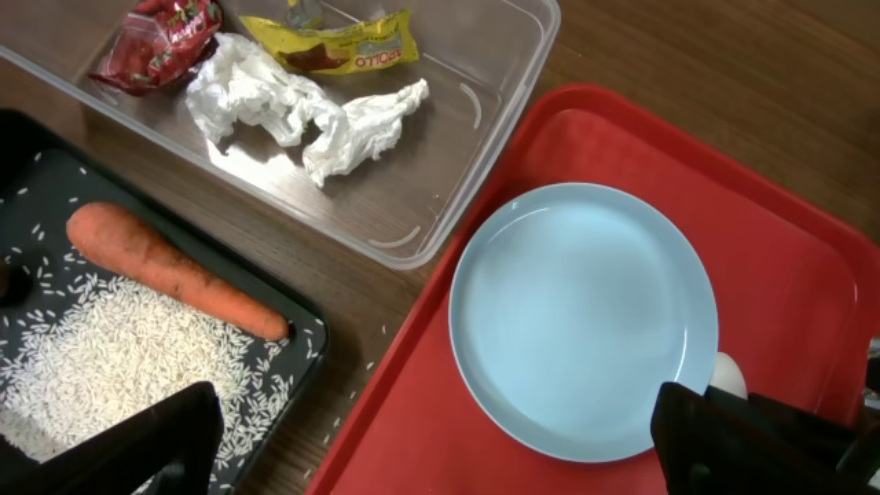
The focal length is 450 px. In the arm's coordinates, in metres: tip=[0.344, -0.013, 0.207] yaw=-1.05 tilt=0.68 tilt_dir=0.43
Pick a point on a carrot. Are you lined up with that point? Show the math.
Carrot: pixel (112, 235)
Going straight down, the gripper lands at: (414, 366)
Error right in the image: about -0.190 m
Error up in the image: about 0.078 m
Image right, in the arm's axes = (cos(yaw), sin(yaw)) = (cos(-1.05), sin(-1.05)) = (0.498, -0.867)
Image up, in the arm's axes = (-sin(yaw), cos(yaw)) = (0.867, 0.498)
Move = error right * image right + error up * image up = -0.190 * (0.498, -0.867) + 0.078 * (0.867, 0.498) = (-0.027, 0.204) m
Target = tip + move = (0.344, -0.013) + (-0.027, 0.204) = (0.317, 0.191) m
Distance to move = sqrt((-0.027)^2 + 0.204^2) = 0.206 m
Lined up (within 0.02 m)? 0.206 >= 0.02, so no
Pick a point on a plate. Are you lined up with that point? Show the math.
Plate: pixel (585, 315)
Going straight down, the gripper lands at: (414, 366)
Error right in the image: about 0.121 m
Error up in the image: about 0.036 m
Image right, in the arm's axes = (cos(yaw), sin(yaw)) = (cos(-1.05), sin(-1.05)) = (0.498, -0.867)
Image up, in the arm's axes = (-sin(yaw), cos(yaw)) = (0.867, 0.498)
Move = error right * image right + error up * image up = 0.121 * (0.498, -0.867) + 0.036 * (0.867, 0.498) = (0.091, -0.087) m
Target = tip + move = (0.344, -0.013) + (0.091, -0.087) = (0.435, -0.100) m
Distance to move = sqrt(0.091^2 + (-0.087)^2) = 0.126 m
Lined up (within 0.02 m)? 0.126 >= 0.02, so no
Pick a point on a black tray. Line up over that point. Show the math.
Black tray: pixel (47, 167)
Going straight down, the gripper lands at: (414, 366)
Error right in the image: about -0.264 m
Error up in the image: about 0.134 m
Image right, in the arm's axes = (cos(yaw), sin(yaw)) = (cos(-1.05), sin(-1.05)) = (0.498, -0.867)
Image up, in the arm's axes = (-sin(yaw), cos(yaw)) = (0.867, 0.498)
Move = error right * image right + error up * image up = -0.264 * (0.498, -0.867) + 0.134 * (0.867, 0.498) = (-0.015, 0.296) m
Target = tip + move = (0.344, -0.013) + (-0.015, 0.296) = (0.329, 0.283) m
Distance to move = sqrt((-0.015)^2 + 0.296^2) = 0.296 m
Lined up before moving (within 0.02 m)? 0.296 >= 0.02, so no
